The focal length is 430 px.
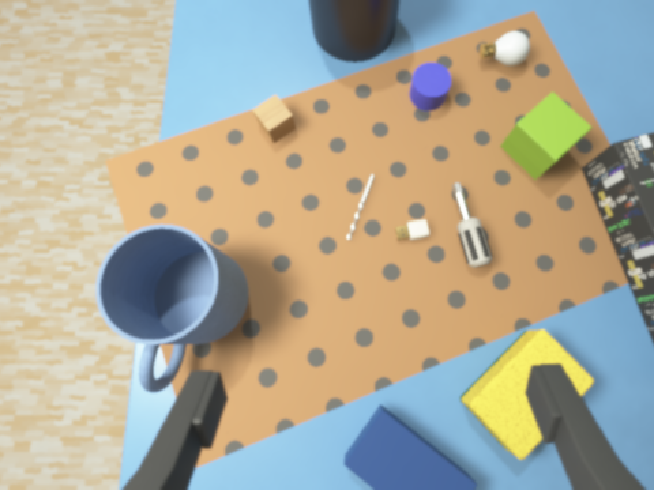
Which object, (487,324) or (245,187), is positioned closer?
(487,324)

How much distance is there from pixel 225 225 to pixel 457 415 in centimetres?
27.2

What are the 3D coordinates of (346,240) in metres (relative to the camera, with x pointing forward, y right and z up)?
(0.408, 0.019, 0.005)

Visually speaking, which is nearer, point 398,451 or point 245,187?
point 398,451

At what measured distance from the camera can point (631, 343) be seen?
370 millimetres

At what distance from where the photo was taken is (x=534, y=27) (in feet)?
1.461

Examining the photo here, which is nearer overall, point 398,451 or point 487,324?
point 398,451

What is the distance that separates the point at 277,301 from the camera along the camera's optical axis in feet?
1.314

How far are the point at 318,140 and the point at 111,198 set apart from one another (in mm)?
858

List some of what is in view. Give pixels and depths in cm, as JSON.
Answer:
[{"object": "block", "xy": [402, 458], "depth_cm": 33.4}, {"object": "mug", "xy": [169, 294], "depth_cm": 40.4}, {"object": "cube", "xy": [274, 119], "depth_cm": 41.1}, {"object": "screwdriver", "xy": [472, 233], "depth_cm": 38.0}, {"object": "sponge", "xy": [508, 385], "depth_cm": 33.3}, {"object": "plug", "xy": [413, 230], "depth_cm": 39.6}]

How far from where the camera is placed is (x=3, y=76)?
1.210 meters

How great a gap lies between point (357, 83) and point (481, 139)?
0.138 metres

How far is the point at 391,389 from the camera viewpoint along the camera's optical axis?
37.7 centimetres

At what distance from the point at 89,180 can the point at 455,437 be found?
108.5cm

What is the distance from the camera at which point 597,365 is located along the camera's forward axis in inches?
14.49

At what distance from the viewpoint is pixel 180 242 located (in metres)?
0.374

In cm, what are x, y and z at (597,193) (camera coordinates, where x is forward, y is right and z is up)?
(39.2, 25.7, 4.9)

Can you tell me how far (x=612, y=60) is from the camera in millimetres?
432
